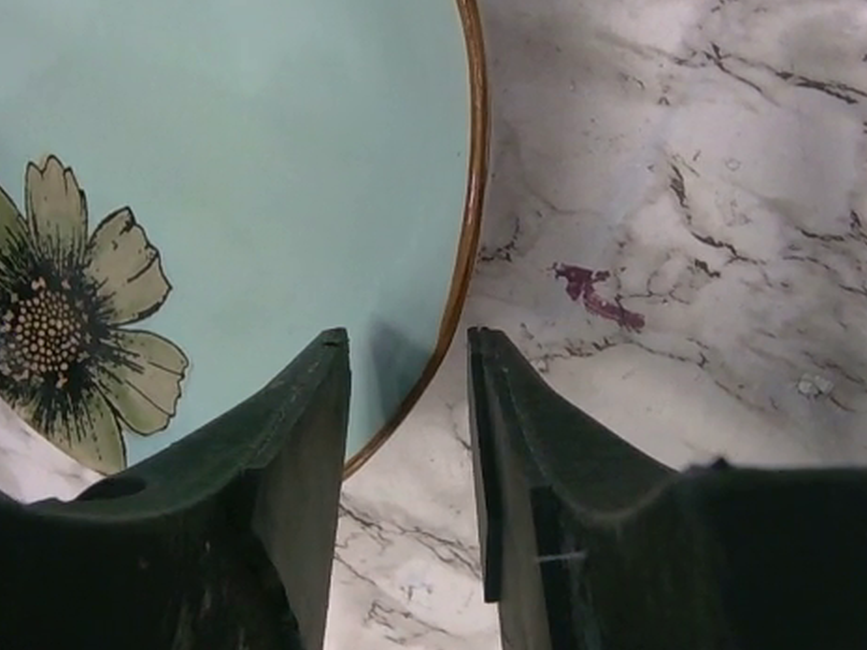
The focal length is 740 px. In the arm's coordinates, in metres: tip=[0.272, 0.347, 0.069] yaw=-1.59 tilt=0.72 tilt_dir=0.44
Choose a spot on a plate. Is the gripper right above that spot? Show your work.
Plate: pixel (170, 60)
Where the gripper would land: (428, 334)
Error right in the picture ≈ -0.076 m
Error up in the picture ≈ 0.060 m
Picture right, in the arm's axes = (cos(yaw), sin(yaw)) = (cos(-1.59), sin(-1.59)) = (-0.019, -1.000)
Picture up, in the arm's axes = (-sin(yaw), cos(yaw)) = (1.000, -0.019)
Move = error right × picture right + error up × picture up = -0.076 × (-0.019, -1.000) + 0.060 × (1.000, -0.019) = (0.061, 0.075) m
Target = tip + move = (0.272, 0.347) + (0.061, 0.075) = (0.333, 0.422) m
Distance to move = √(0.061² + 0.075²) = 0.097 m
Lined up (within 0.02 m)? 0.097 ≥ 0.02, so no
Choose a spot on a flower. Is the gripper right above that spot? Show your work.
Flower: pixel (43, 292)
Where the gripper would land: (428, 334)
Error right in the picture ≈ -0.124 m
Error up in the picture ≈ -0.004 m
Picture right, in the arm's axes = (cos(yaw), sin(yaw)) = (cos(-1.59), sin(-1.59)) = (-0.019, -1.000)
Picture up, in the arm's axes = (-sin(yaw), cos(yaw)) = (1.000, -0.019)
Move = error right × picture right + error up × picture up = -0.124 × (-0.019, -1.000) + (-0.004) × (1.000, -0.019) = (-0.002, 0.124) m
Target = tip + move = (0.272, 0.347) + (-0.002, 0.124) = (0.270, 0.471) m
Distance to move = √((-0.002)² + 0.124²) = 0.124 m
Lined up (within 0.02 m)? 0.124 ≥ 0.02, so no
